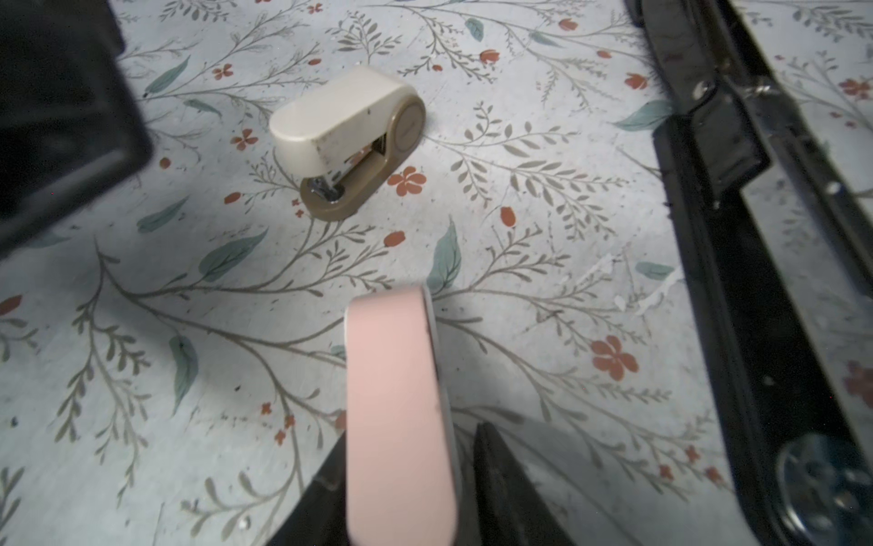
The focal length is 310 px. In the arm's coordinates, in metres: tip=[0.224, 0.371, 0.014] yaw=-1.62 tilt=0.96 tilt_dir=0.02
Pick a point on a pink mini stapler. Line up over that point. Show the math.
Pink mini stapler: at (398, 401)
Where the gripper would land: (416, 440)
Error right in the picture: about -0.001 m
Error up in the picture: about 0.007 m
Picture right, in the arm's axes = (cos(yaw), sin(yaw)) = (cos(-1.62), sin(-1.62)) = (-0.049, -0.999)
Picture up, in the arm's axes = (-sin(yaw), cos(yaw)) = (0.999, -0.049)
Move = error right * picture right + error up * picture up = -0.001 * (-0.049, -0.999) + 0.007 * (0.999, -0.049) = (0.007, 0.001) m
Target = tip + move = (0.224, 0.371) + (0.007, 0.001) = (0.231, 0.372) m
Distance to move = sqrt(0.007^2 + 0.001^2) = 0.007 m
Lined up before the move (within 0.02 m)? 0.007 < 0.02, so yes
